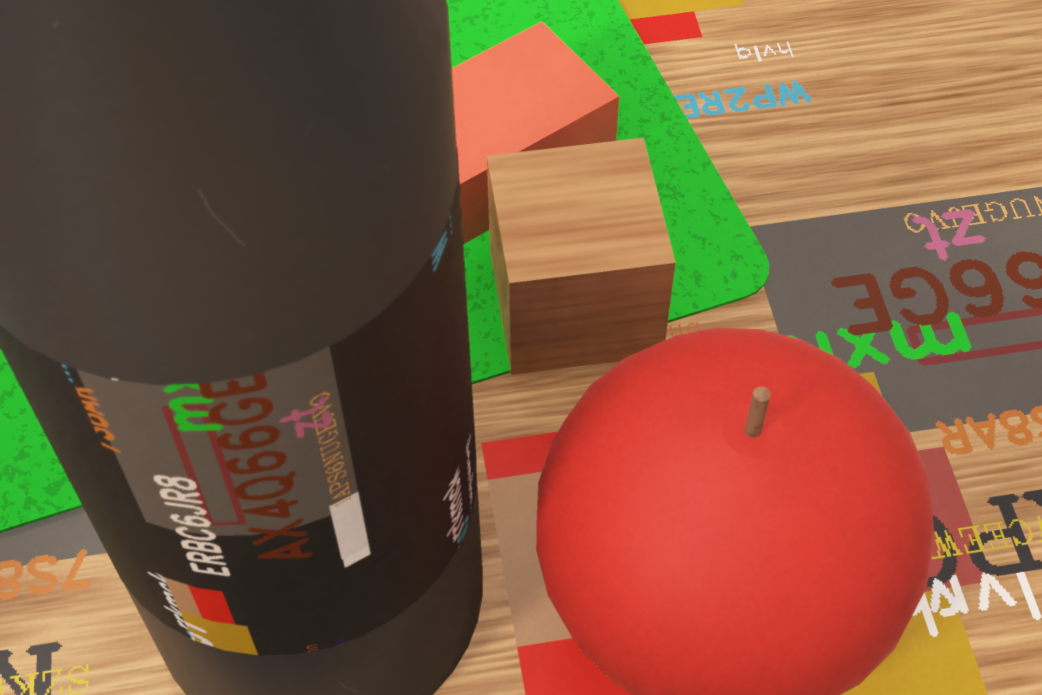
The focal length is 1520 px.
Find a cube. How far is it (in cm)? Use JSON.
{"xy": [578, 254], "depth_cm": 27.8}
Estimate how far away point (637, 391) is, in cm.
23.4
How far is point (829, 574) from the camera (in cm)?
22.0
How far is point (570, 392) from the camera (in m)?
0.299
